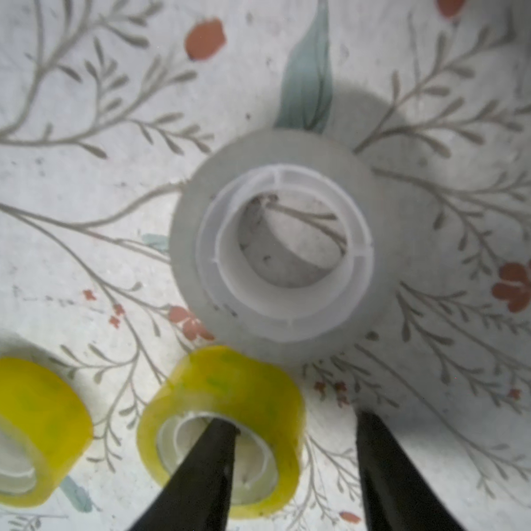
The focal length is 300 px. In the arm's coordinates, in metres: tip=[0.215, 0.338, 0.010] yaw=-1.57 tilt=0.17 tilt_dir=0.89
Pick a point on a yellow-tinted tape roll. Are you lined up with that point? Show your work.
Yellow-tinted tape roll: pixel (36, 426)
Where the gripper would land: (302, 430)
Error right in the image ≈ -0.087 m
Error up in the image ≈ -0.002 m
Image right, in the arm's axes = (cos(yaw), sin(yaw)) = (cos(-1.57), sin(-1.57)) = (0.001, -1.000)
Image up, in the arm's axes = (-sin(yaw), cos(yaw)) = (1.000, 0.001)
Move = error right × image right + error up × image up = -0.087 × (0.001, -1.000) + (-0.002) × (1.000, 0.001) = (-0.002, 0.087) m
New position = tip + move = (0.215, 0.338) + (-0.002, 0.087) = (0.213, 0.425) m
Length of the move = √((-0.002)² + 0.087²) = 0.087 m
Lined up (within 0.02 m)? 0.087 ≥ 0.02, so no
